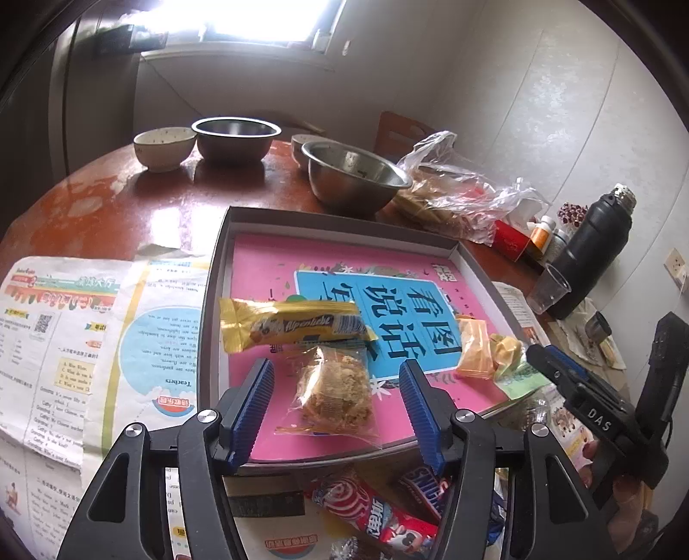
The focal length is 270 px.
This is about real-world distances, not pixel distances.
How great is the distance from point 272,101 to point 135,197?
103.2 centimetres

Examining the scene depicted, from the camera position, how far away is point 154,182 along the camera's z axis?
1.005ft

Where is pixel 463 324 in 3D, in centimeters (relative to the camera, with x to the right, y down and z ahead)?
(12.5, 3.0, 24.7)

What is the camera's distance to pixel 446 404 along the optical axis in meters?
0.08

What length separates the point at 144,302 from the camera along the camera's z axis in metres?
0.18

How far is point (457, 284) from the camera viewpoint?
1.058 feet

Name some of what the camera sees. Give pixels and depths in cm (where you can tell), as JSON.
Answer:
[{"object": "glossy red-and-white wrapper", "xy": [370, 508], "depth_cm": 11.0}, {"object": "crumbly golden cake", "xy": [333, 394], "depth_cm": 14.1}, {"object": "long shiny yellow candy bar", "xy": [293, 325], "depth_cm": 17.5}, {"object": "shallow grey cardboard box lid", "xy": [340, 224], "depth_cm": 28.9}, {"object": "reddish round worktop", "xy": [107, 206]}]

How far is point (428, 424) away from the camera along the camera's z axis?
2.99 inches

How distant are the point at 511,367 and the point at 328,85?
1329 mm

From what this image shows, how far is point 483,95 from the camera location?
866 mm

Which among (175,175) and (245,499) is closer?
(245,499)

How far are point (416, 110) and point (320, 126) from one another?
55.8 centimetres

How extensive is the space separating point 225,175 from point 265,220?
0.19 m

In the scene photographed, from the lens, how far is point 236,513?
10.5 cm

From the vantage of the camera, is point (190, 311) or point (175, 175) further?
point (175, 175)

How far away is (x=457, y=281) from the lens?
327 millimetres

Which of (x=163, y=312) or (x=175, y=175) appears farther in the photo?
(x=175, y=175)

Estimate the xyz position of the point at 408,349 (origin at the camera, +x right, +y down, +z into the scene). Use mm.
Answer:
(59, 47, 221)
